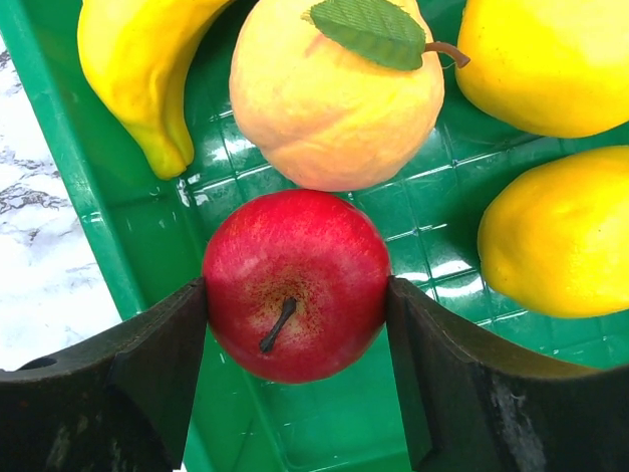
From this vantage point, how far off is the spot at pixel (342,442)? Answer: Roughly 21.7 centimeters.
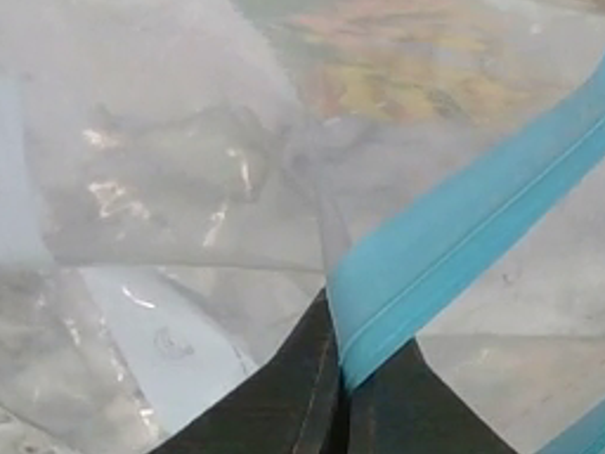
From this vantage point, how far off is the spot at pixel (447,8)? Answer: Roughly 36.7 centimeters.
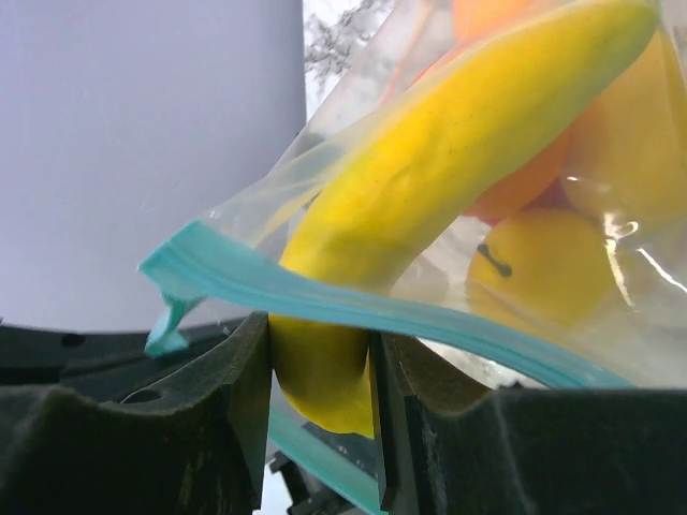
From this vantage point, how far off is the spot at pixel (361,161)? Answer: Roughly 12.7 centimeters.
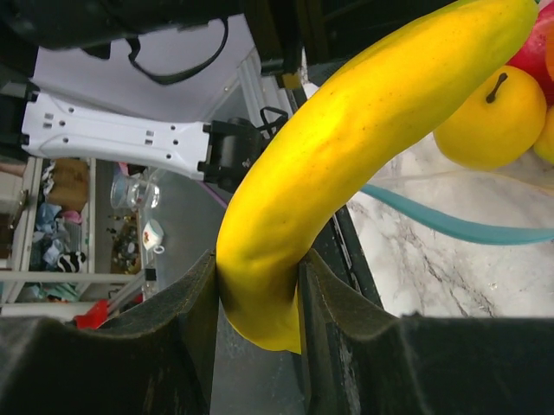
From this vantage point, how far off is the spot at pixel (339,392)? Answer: Roughly 6.2 centimeters.
